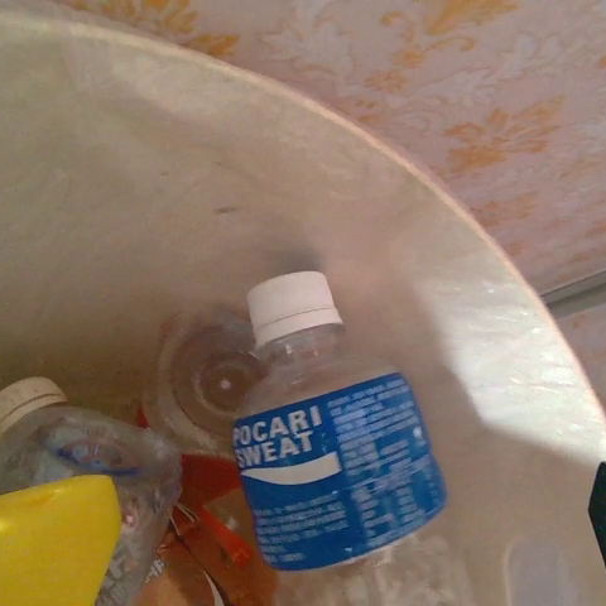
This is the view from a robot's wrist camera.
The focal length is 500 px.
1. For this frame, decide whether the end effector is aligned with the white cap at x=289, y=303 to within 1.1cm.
Nope
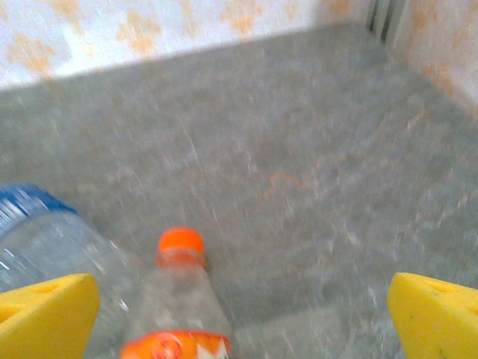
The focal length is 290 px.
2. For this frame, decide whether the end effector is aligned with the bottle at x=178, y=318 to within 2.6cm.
Nope
